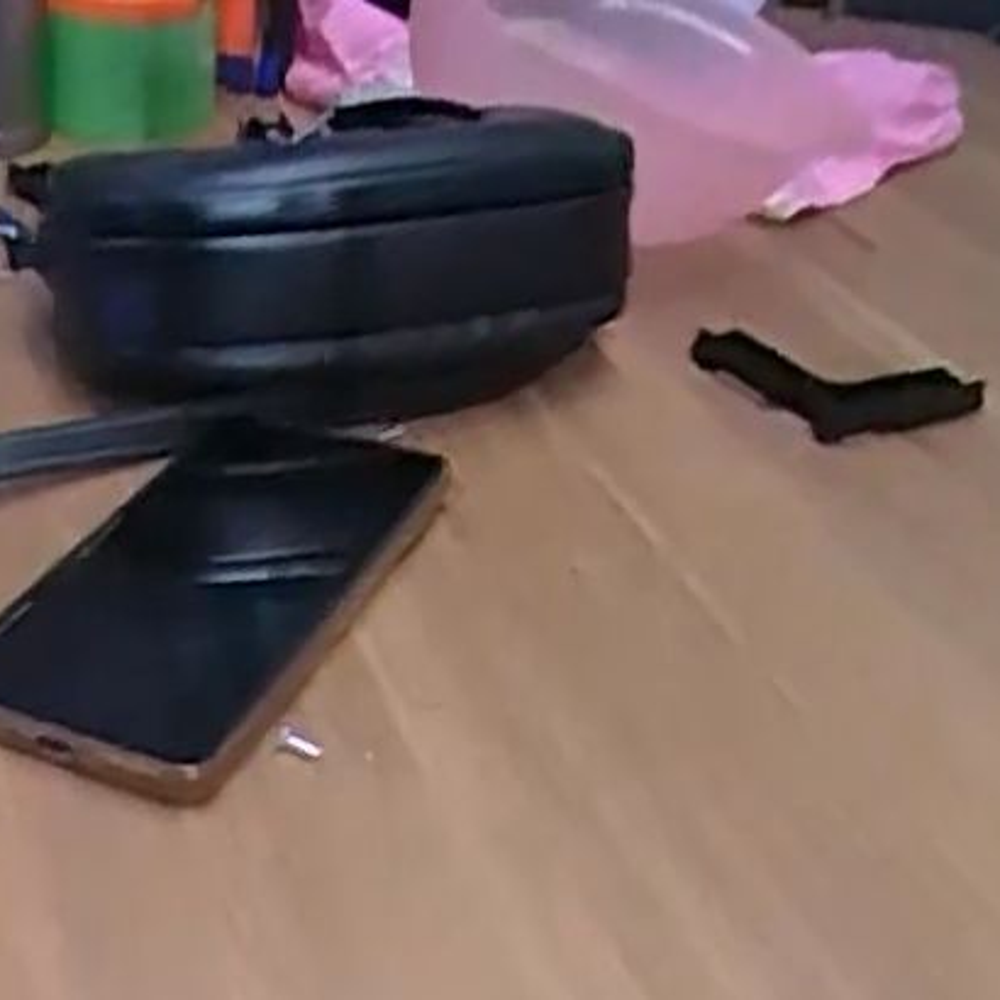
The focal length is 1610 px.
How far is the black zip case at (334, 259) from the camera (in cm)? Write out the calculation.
Edge pixels: (33, 259), (632, 259)
True span ≈ 20.2 cm
Apparent span = 632 - 33 = 599 px
Distance = focal length * true span / apparent span = 1610 * 20.2 / 599 = 54.3 cm
